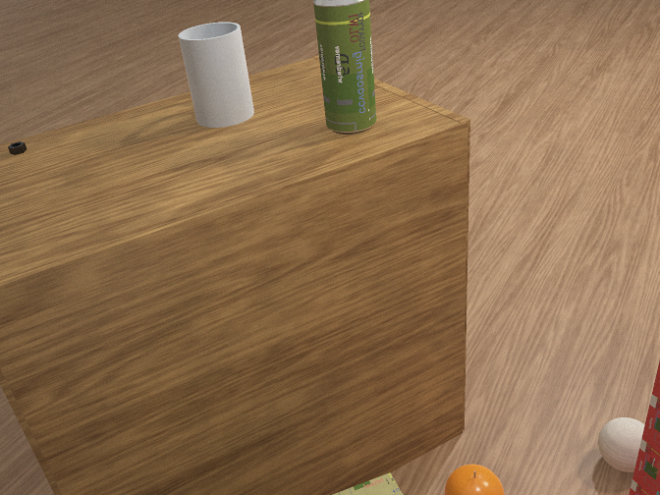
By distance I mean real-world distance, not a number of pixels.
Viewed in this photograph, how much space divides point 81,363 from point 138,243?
123 millimetres

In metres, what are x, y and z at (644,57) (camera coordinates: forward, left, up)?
(2.104, -0.973, 0.588)

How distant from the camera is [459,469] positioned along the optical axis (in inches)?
32.06

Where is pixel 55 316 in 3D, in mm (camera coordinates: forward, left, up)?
(548, 228, -58)

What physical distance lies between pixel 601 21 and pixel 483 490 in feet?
7.106

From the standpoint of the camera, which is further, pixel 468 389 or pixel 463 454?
pixel 468 389

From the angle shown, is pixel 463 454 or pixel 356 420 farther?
pixel 463 454

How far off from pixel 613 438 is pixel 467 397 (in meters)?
0.213

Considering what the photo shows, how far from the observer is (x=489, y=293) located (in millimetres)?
1192

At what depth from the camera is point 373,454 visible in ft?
2.799

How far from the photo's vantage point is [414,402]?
0.849 metres

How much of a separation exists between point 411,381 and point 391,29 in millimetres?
2097

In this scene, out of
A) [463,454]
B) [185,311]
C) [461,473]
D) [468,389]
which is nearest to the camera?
[185,311]

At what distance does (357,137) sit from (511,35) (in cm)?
196.4

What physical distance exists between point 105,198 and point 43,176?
0.105 metres

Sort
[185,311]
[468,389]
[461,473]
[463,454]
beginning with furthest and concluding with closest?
1. [468,389]
2. [463,454]
3. [461,473]
4. [185,311]

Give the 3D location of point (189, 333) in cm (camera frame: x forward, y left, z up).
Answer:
(62.4, 13.2, -8.1)

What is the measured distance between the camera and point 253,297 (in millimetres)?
645

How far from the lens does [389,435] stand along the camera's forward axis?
2.798 feet

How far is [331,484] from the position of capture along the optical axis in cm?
83.7

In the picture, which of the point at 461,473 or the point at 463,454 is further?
the point at 463,454

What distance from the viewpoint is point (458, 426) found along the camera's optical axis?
36.34 inches

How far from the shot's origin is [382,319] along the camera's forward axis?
29.57 inches
